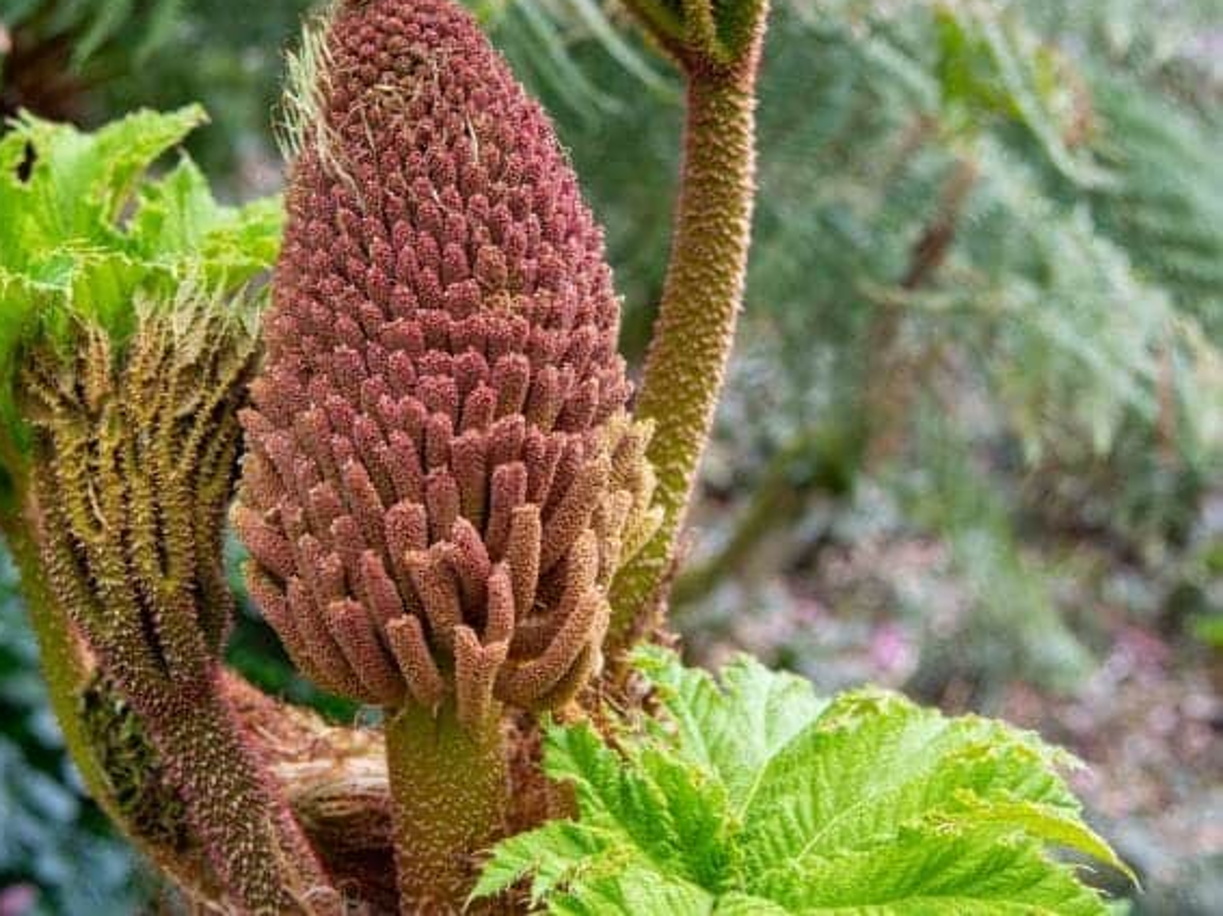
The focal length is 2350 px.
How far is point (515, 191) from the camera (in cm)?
96.4
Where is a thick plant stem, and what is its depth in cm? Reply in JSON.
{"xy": [692, 318], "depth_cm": 108.2}
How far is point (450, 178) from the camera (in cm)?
96.0
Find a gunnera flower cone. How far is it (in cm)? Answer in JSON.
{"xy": [433, 413], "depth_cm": 94.4}
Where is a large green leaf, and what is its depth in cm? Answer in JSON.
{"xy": [802, 809], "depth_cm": 101.5}
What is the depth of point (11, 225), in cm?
119.2
